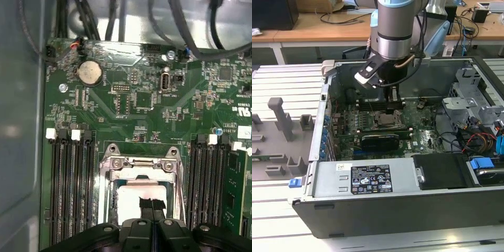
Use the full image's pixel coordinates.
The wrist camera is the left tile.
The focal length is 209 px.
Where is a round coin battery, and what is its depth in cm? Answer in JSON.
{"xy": [90, 72], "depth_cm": 18.3}
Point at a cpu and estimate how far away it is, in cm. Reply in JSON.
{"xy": [128, 201], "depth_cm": 18.1}
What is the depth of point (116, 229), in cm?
10.4
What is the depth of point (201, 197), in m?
0.196
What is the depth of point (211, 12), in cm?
20.3
